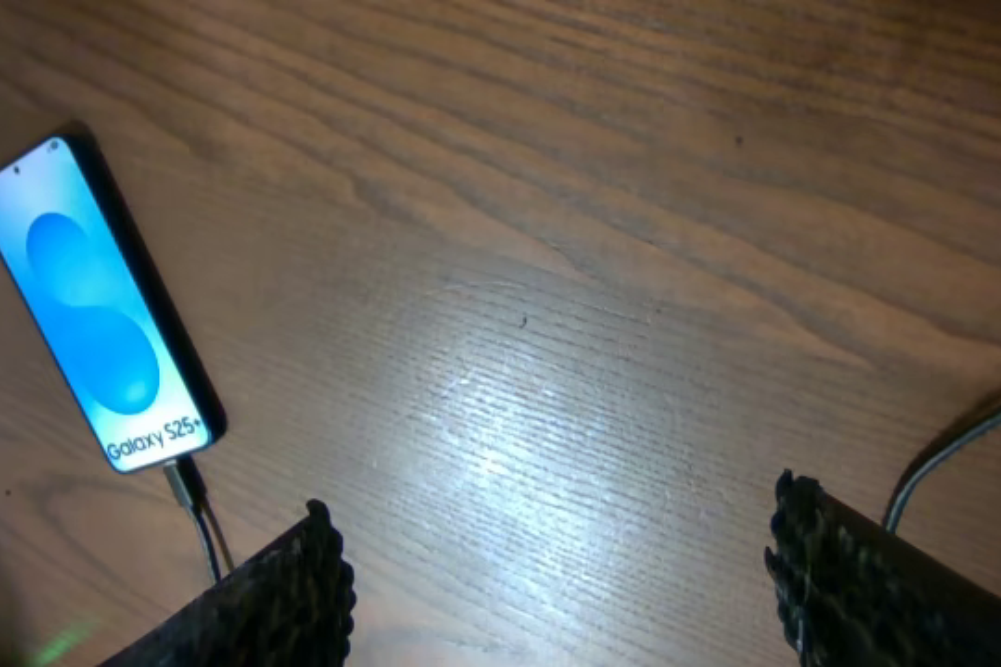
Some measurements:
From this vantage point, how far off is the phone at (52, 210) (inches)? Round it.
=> 11
